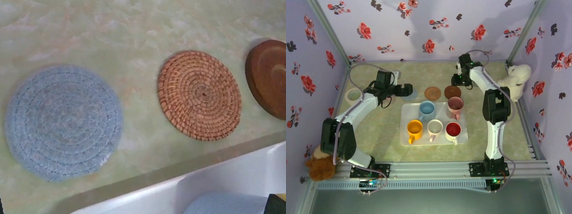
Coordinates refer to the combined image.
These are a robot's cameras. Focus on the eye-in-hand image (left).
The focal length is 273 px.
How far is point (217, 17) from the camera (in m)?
0.356
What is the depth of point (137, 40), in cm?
30.5
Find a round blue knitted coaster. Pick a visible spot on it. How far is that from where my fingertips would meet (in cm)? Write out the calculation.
Where the fingertips would meet: pixel (131, 189), depth ≈ 9.5 cm
Round blue knitted coaster: pixel (63, 122), depth ≈ 24.5 cm
Ahead = object depth − fingertip depth = 24.5 − 9.5 = 15.0 cm
Right of the fingertips ≈ -6.0 cm
Down from the fingertips ≈ -1.4 cm
Distance = √(ahead² + right² + down²) = √(15.0² + (-6.0)² + (-1.4)²) = 16.2 cm
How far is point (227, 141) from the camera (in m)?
0.305
